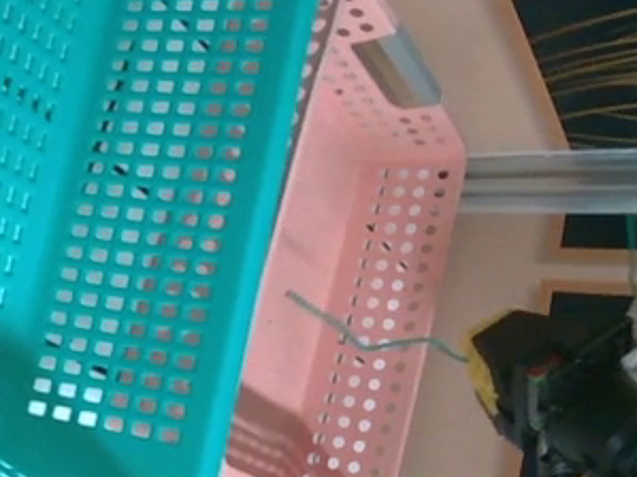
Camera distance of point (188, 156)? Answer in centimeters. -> 38.3
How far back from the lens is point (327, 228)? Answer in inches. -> 24.6
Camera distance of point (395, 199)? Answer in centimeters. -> 64.6
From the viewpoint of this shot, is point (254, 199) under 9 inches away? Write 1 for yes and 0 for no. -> 0
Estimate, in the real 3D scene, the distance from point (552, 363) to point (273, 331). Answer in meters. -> 0.192
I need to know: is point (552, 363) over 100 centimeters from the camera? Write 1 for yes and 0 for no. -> 0
